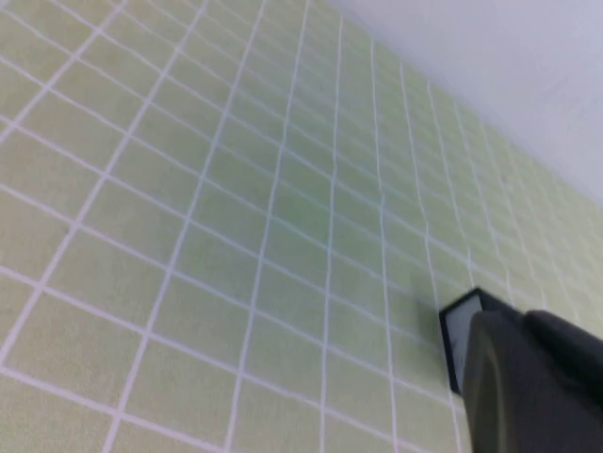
In this picture, how far from the camera is the spot at pixel (222, 31)? Measure in mm.
Answer: roughly 517 mm
From where this photo was taken, how far away is the spot at pixel (205, 356)? Measure in mm.
Answer: roughly 279 mm
how far away is the spot at pixel (557, 210) from the camera in this shot
Measure in mm.
Answer: roughly 711 mm
i need the depth for the spot at pixel (33, 326)
Measure in mm.
Answer: roughly 238 mm
What is the distance between the camera and the spot at pixel (216, 139)? Measure in mm.
Answer: roughly 402 mm
When you look at this photo, can you tell me which of the two, the spot at pixel (419, 141) or the spot at pixel (277, 77), is positioned farther away from the camera that took it?
Answer: the spot at pixel (419, 141)
